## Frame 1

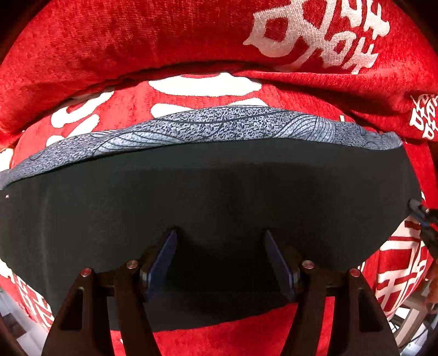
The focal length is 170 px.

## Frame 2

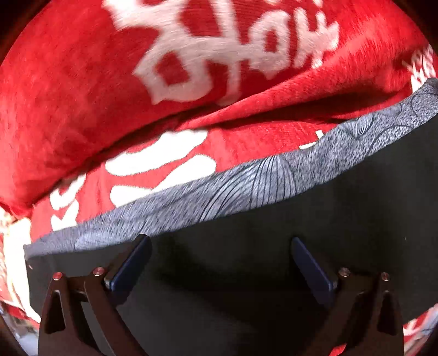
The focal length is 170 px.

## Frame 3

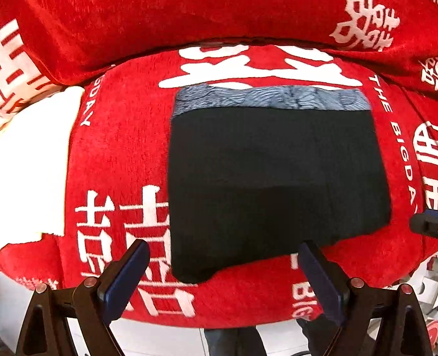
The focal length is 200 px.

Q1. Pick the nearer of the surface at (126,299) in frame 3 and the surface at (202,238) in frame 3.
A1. surface at (126,299) in frame 3

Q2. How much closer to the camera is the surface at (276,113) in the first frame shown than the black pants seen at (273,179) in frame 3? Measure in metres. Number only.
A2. 0.05

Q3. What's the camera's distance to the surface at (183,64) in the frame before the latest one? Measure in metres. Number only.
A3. 0.08

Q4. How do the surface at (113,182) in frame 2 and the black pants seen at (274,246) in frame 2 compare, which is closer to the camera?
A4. black pants seen at (274,246) in frame 2

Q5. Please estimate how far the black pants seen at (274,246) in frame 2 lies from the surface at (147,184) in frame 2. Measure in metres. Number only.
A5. 0.12

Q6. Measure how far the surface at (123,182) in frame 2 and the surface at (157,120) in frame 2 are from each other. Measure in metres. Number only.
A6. 0.07

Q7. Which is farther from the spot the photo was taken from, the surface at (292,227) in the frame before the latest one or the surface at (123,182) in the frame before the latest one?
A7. surface at (123,182) in the frame before the latest one

